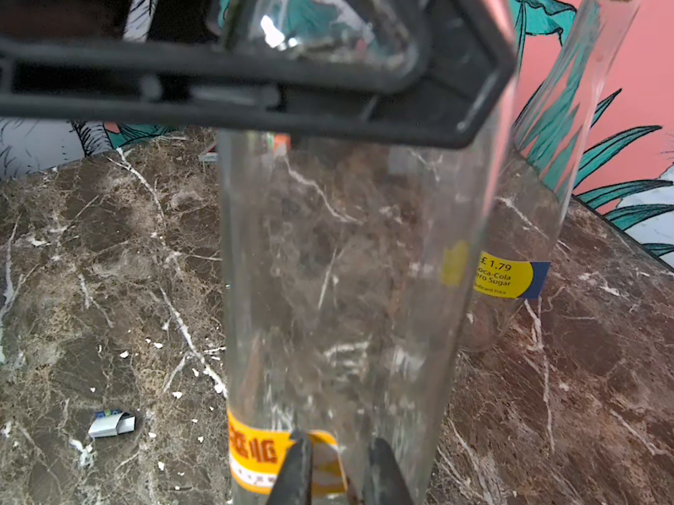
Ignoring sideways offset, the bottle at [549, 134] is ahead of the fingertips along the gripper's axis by twenty-one centimetres.
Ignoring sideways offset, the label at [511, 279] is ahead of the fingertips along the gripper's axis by twenty-one centimetres.
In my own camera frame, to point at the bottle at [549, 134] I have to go up.
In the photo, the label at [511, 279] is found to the right of the gripper.
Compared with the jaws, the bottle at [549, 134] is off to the right.
